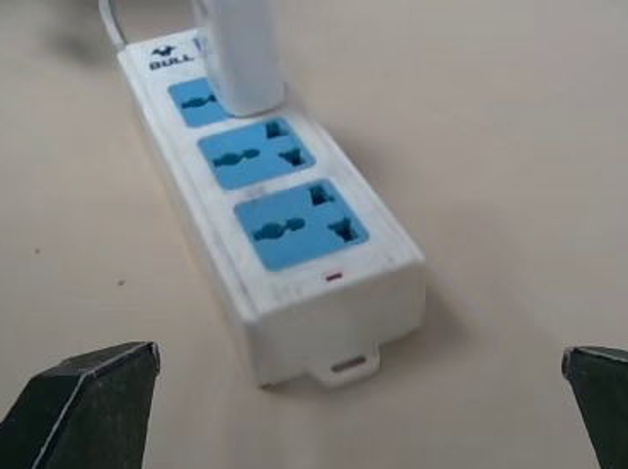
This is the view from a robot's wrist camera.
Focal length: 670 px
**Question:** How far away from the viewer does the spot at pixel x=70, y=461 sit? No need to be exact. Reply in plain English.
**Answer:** The depth is 7 cm.

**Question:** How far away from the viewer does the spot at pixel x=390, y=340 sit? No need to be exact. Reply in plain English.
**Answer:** The depth is 20 cm.

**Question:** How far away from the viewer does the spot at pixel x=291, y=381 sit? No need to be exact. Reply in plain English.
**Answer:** The depth is 20 cm.

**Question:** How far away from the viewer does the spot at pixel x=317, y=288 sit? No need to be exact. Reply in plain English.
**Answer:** The depth is 18 cm.

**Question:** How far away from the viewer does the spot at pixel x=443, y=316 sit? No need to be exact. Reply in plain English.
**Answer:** The depth is 22 cm.

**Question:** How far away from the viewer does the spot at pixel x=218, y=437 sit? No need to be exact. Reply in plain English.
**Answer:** The depth is 19 cm.

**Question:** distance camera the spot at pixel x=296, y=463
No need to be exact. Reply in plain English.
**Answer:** The spot at pixel x=296, y=463 sits about 18 cm away.

